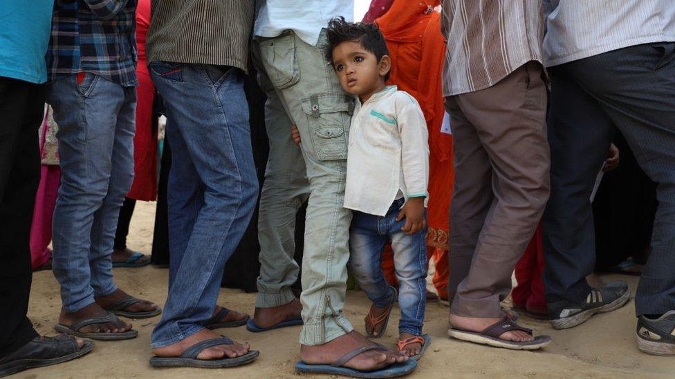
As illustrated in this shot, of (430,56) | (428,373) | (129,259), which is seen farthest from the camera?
(129,259)

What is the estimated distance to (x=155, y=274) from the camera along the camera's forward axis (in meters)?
4.36

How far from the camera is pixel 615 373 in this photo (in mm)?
2408

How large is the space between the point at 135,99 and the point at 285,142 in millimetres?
745

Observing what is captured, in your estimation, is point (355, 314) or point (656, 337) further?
point (355, 314)

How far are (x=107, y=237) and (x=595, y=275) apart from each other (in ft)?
8.39

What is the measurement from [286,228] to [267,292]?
28 centimetres

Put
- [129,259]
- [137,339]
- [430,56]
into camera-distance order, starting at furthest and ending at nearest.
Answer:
[129,259], [430,56], [137,339]

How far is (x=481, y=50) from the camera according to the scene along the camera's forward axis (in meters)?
2.68

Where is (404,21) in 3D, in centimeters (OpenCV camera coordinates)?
(36, -90, 377)

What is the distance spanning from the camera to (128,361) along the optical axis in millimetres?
2650

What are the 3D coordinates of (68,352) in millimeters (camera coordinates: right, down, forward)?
(-1019, 619, 2676)

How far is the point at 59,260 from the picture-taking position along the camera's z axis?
2.94m

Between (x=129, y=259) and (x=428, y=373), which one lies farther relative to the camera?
(x=129, y=259)

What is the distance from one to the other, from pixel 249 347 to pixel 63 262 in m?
0.92

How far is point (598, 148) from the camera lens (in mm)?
2914

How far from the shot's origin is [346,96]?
258 centimetres

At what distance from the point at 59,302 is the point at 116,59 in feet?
4.78

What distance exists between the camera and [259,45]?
8.80 feet

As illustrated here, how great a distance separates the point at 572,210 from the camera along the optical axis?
2979mm

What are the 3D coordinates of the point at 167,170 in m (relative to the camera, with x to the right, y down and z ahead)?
(-1.09, -0.12, 4.49)

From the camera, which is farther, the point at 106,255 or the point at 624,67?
the point at 106,255

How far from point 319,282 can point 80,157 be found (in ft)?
3.77
